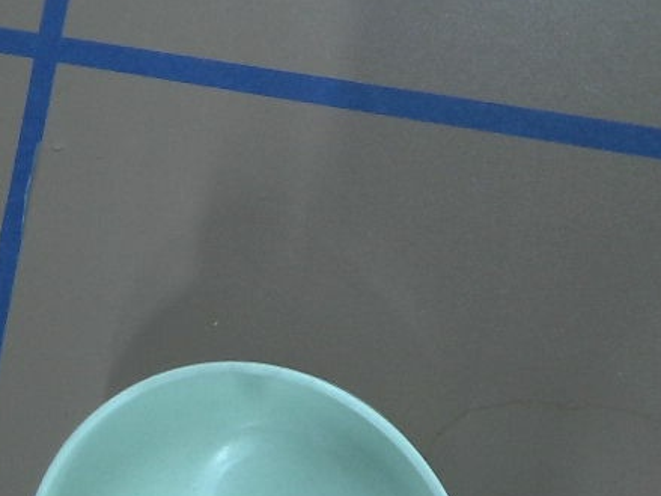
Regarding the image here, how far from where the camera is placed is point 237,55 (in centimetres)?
25.7

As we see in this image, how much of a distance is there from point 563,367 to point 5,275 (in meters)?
0.212

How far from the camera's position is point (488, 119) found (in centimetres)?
24.3

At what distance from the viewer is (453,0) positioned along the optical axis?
24.5 cm

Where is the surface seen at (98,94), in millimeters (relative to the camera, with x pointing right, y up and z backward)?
(-89, 59, -265)

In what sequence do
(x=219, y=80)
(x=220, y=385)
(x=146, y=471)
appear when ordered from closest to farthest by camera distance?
(x=220, y=385)
(x=146, y=471)
(x=219, y=80)

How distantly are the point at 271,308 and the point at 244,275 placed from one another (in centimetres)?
1.6

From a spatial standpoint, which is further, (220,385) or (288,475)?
(288,475)

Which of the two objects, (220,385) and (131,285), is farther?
(131,285)

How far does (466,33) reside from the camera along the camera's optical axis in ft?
0.802

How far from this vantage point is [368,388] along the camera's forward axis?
249 mm

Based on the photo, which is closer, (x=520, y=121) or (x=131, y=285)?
(x=520, y=121)

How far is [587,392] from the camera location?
23.7 centimetres

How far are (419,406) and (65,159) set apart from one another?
163mm

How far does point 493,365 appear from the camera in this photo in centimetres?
24.2

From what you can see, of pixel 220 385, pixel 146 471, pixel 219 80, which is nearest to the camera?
pixel 220 385

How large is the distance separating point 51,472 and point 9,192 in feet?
0.386

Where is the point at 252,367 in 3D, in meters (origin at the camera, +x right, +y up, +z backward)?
(-0.023, -0.035, -0.203)

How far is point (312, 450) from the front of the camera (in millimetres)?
245

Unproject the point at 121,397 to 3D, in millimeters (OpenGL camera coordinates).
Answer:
(-61, -44, -203)

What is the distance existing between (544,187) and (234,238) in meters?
0.112

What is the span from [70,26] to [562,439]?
9.32 inches

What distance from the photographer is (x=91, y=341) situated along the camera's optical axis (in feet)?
0.869
